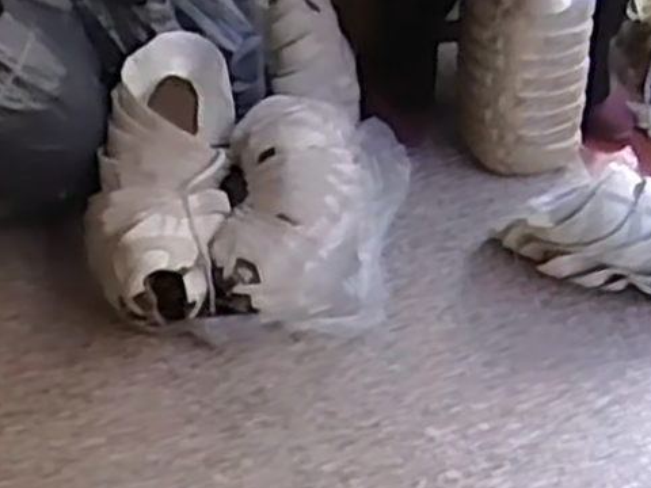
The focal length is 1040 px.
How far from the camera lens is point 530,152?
160.9cm

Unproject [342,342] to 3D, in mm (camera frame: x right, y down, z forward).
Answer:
(23, 123, 1309)

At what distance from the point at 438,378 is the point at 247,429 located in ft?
0.778

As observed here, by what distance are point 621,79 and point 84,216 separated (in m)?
1.050

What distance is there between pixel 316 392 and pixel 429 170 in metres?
0.534

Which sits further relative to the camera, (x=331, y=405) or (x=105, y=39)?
(x=105, y=39)

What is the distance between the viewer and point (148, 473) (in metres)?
1.139

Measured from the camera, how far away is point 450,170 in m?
1.638

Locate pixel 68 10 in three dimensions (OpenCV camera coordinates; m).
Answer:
(-0.340, -0.312, 1.438)

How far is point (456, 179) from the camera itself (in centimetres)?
162.0

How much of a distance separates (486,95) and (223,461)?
0.708 metres

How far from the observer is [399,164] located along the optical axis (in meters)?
1.491

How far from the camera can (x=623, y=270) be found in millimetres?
1356

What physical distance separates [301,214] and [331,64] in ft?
1.465

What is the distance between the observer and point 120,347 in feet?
4.273

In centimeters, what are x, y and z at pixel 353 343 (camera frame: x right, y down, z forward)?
(3.6, 12.5, 130.8)

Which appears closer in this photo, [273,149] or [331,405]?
[331,405]

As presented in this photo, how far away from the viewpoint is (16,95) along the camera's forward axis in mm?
1306

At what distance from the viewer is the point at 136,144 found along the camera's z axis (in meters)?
1.387

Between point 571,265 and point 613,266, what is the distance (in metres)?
0.055
